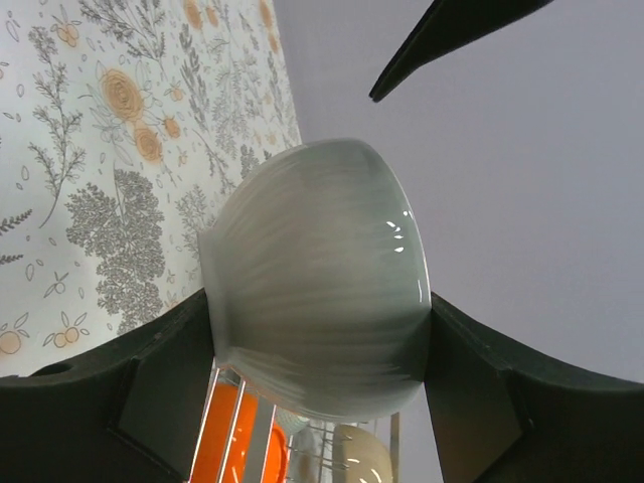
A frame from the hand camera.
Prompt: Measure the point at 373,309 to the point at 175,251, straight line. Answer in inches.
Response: roughly 11 in

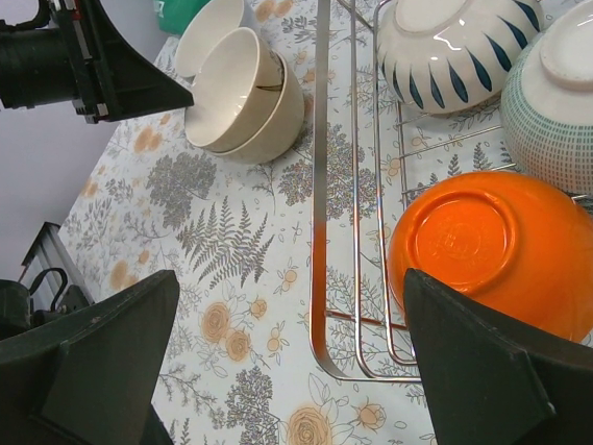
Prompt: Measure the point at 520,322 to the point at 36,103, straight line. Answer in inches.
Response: roughly 14 in

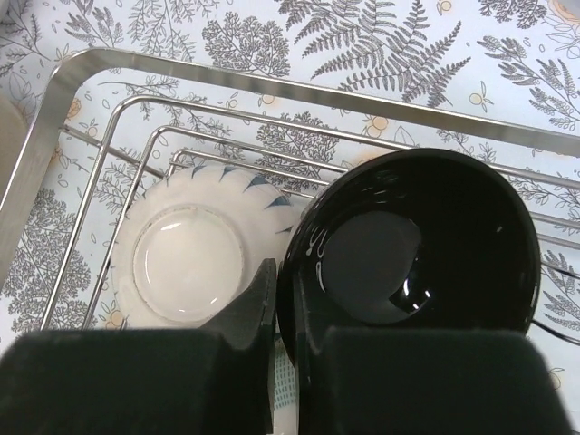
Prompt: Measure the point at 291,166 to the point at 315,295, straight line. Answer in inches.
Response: roughly 6 in

